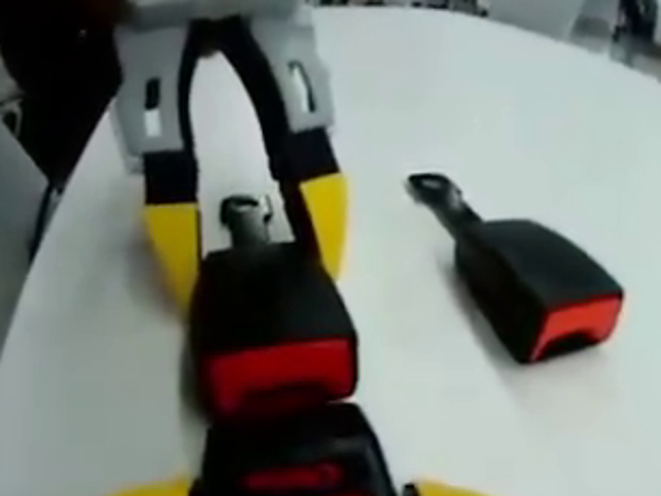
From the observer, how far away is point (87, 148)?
1.165 feet

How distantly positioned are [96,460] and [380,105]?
0.40m

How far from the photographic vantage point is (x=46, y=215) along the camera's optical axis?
257mm

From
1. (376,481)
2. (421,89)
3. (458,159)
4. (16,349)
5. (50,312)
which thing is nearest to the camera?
(376,481)

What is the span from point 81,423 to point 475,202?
241 millimetres

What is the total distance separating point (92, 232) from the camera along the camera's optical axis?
0.784ft

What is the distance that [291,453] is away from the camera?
104mm

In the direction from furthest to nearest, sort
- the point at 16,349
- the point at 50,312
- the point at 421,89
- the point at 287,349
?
the point at 421,89, the point at 50,312, the point at 16,349, the point at 287,349

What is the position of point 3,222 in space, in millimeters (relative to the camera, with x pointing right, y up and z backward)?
(-192, 20, -221)

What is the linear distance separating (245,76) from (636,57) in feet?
17.68

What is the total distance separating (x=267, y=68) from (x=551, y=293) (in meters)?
0.15

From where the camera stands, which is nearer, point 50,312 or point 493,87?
point 50,312

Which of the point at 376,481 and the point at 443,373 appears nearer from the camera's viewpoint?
the point at 376,481

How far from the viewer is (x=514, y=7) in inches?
55.20

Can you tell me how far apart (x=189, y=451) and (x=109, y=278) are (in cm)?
10.9

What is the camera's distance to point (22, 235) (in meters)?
0.23

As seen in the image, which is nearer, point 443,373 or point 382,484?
point 382,484

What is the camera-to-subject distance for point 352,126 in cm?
37.8

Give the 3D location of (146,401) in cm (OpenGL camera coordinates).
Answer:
(-6.5, -5.4, -14.5)

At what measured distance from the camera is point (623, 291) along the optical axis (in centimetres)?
15.6

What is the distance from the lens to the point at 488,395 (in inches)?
6.01

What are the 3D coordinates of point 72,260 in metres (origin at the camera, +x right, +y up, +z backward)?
(-0.136, -0.005, -0.215)

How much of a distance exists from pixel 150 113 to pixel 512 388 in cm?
17.8
